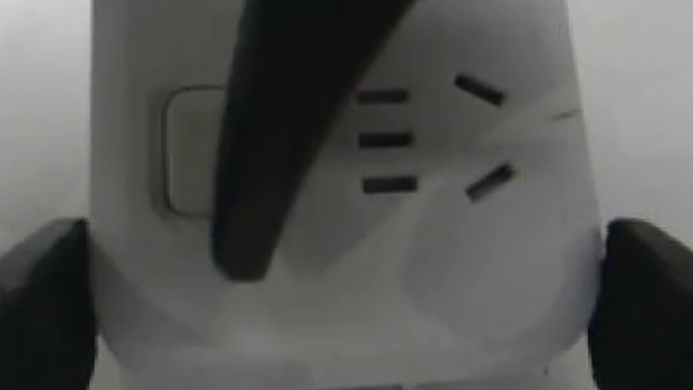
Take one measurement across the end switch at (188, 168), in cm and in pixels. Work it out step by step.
Actual span ≈ 1.8 cm
Edges: (185, 216), (194, 88)
Apparent span = √((194 - 185)² + (216 - 88)²) = 128 px
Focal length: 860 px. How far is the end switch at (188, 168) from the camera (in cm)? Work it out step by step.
Depth = focal length × actual span / apparent span = 860 × 1.8 / 128 = 12.1 cm
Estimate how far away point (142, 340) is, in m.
0.111
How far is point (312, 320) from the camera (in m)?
0.113
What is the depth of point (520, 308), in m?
0.116
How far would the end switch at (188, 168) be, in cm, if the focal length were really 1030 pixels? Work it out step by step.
Depth = focal length × actual span / apparent span = 1030 × 1.8 / 128 = 14.5 cm
